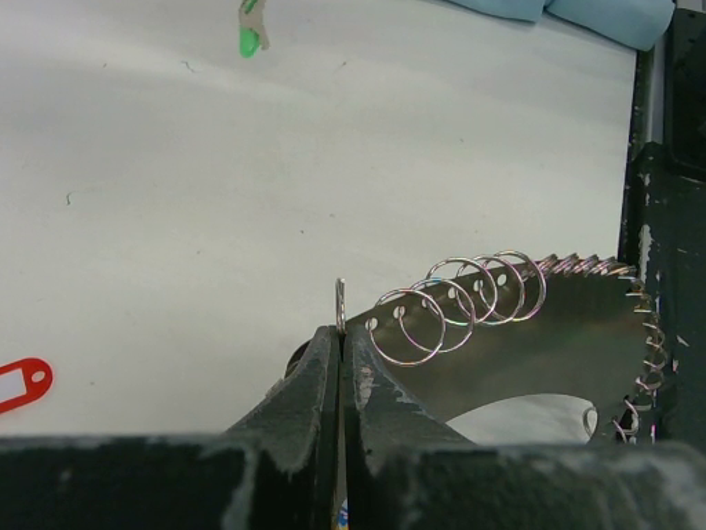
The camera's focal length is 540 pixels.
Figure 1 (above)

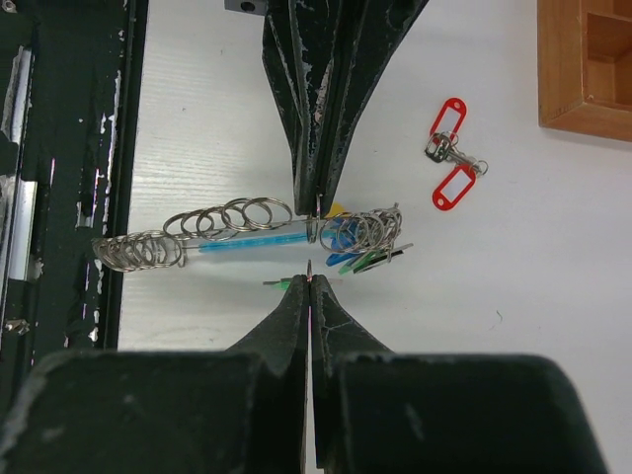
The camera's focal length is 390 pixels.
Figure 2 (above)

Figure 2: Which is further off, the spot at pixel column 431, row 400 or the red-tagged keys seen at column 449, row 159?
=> The red-tagged keys seen at column 449, row 159.
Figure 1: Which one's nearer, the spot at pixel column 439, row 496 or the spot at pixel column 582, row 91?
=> The spot at pixel column 439, row 496.
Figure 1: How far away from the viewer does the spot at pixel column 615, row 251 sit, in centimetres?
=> About 30.9 centimeters.
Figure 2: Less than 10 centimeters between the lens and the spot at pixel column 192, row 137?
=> No.
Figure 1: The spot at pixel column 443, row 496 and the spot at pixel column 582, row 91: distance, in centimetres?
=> About 41.9 centimeters.
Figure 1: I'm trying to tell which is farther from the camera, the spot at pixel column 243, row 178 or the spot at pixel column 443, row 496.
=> The spot at pixel column 243, row 178.
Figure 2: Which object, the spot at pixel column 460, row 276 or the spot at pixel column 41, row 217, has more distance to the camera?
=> The spot at pixel column 460, row 276.
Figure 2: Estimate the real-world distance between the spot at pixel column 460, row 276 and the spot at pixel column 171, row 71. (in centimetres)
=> About 29.1 centimeters.
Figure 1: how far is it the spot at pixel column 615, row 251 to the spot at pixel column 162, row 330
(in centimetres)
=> About 25.2 centimeters.
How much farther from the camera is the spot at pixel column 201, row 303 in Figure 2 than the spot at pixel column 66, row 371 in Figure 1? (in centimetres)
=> 3.9 centimeters.
